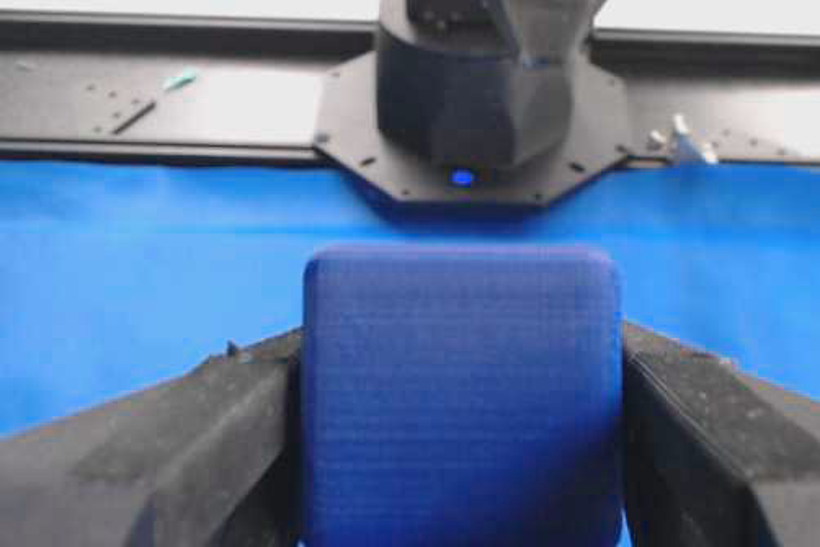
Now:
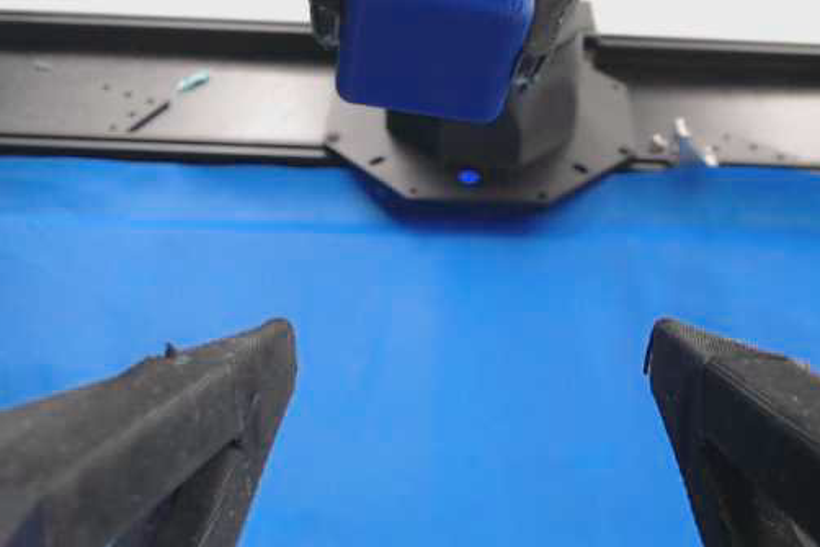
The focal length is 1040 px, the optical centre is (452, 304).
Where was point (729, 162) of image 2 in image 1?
[729, 159]
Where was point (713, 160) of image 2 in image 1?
[712, 157]
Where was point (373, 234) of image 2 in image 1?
[364, 237]
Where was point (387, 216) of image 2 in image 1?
[379, 219]
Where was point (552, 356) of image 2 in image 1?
hidden
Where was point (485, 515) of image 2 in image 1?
hidden
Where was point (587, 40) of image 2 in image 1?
[587, 33]
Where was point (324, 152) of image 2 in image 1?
[313, 153]
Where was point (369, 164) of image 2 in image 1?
[360, 165]
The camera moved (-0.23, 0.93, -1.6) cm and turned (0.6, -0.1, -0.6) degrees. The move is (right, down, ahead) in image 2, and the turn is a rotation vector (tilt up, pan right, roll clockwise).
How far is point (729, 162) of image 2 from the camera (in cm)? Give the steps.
Match in image 1: (729, 159)
Lens distortion: small
Corrected for the turn = (729, 159) rotated by (-0.6, 0.1, 0.6) degrees = (732, 173)
Disparity in y = 173 - 162 = 11 px
Pixels from centre = 173 - 304 = -131 px
Depth = (focal length * move down - pixels from centre * move ahead) / disparity = (1040 * 0.93 - (-131) * (-1.6)) / 11 = (967.2 - 209.6) / 11 = 757.6 / 11 = 68.9 cm
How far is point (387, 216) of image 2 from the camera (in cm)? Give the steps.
Match in image 1: (379, 219)
Lens distortion: small
Corrected for the turn = (379, 219) rotated by (-0.6, 0.1, 0.6) degrees = (382, 229)
Disparity in y = 229 - 216 = 13 px
Pixels from centre = 229 - 304 = -75 px
Depth = (focal length * move down - pixels from centre * move ahead) / disparity = (1040 * 0.93 - (-75) * (-1.6)) / 13 = (967.2 - 120) / 13 = 847.2 / 13 = 65.2 cm
